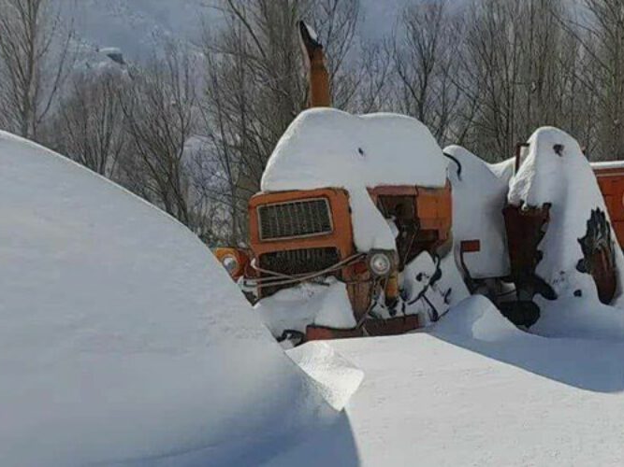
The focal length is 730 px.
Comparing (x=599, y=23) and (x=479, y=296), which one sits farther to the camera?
(x=599, y=23)

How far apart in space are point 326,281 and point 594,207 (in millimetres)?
2279

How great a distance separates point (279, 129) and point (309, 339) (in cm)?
1239

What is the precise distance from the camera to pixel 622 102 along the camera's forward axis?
21.6 meters

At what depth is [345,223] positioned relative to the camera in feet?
17.6

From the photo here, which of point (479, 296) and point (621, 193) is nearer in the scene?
point (479, 296)

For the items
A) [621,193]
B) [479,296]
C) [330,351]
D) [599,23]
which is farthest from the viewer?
[599,23]

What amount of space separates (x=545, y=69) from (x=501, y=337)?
19.7m

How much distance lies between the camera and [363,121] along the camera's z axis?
574 centimetres

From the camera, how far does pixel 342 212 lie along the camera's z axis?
536cm

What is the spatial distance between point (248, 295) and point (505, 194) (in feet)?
8.52

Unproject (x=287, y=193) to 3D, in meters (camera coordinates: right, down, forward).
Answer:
(-0.18, -0.30, 5.54)

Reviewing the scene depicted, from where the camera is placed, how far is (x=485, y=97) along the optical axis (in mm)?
22406

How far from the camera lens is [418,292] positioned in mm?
5900

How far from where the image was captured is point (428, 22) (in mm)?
22510

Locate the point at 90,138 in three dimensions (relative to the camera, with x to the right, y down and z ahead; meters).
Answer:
(-6.69, -2.88, 22.57)

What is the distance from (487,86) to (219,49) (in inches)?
338

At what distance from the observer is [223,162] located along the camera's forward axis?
20.2 metres

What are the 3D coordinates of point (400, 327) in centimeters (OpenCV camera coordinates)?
(69, 73, 563)

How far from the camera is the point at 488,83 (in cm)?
2234

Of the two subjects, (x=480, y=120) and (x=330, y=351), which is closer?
(x=330, y=351)

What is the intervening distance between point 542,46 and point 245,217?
10851mm

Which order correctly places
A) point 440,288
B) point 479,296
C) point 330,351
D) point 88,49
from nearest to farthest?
1. point 330,351
2. point 479,296
3. point 440,288
4. point 88,49
